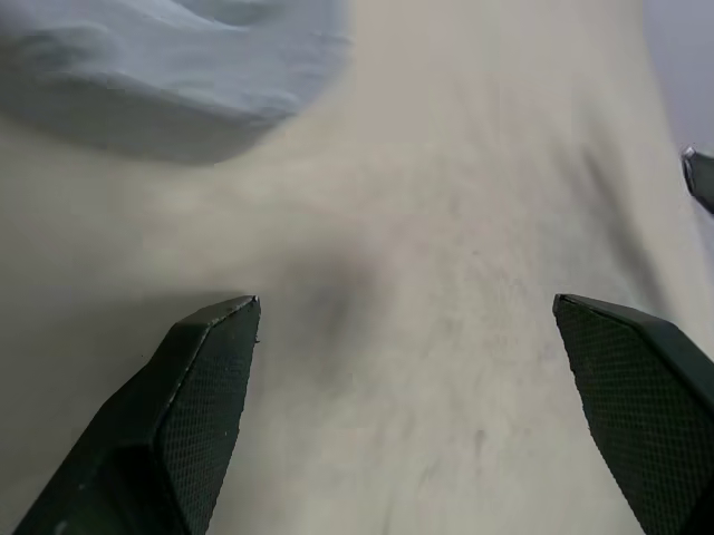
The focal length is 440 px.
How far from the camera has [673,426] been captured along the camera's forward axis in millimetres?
63

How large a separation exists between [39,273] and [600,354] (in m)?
0.105

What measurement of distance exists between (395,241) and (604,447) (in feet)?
0.283

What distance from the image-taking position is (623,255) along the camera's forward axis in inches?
11.34

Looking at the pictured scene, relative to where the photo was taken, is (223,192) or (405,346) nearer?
(223,192)

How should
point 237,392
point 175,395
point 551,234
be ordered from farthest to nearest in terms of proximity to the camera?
point 551,234
point 237,392
point 175,395

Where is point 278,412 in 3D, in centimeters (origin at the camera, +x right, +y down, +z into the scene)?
(-1.9, 3.4, 10.4)

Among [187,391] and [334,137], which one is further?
[334,137]

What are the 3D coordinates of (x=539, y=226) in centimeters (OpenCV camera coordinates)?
(9.0, -2.2, 21.7)

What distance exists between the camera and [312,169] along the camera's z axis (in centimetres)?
12.7

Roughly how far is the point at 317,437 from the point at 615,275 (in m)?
0.239

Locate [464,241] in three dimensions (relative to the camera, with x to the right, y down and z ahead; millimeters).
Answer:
(43, -12, 176)

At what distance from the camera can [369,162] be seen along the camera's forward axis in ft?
0.480

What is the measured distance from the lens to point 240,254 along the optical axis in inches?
4.20

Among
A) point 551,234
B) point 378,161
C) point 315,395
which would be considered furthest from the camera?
point 551,234

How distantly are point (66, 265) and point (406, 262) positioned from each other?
0.100m

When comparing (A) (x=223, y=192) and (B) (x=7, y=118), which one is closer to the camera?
(B) (x=7, y=118)

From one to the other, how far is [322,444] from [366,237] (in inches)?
2.46

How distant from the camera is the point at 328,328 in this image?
0.399 ft

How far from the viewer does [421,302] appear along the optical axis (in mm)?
151

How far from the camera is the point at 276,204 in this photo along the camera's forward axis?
0.117 m

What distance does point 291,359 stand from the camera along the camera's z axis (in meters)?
0.111

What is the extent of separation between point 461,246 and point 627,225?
0.197 m
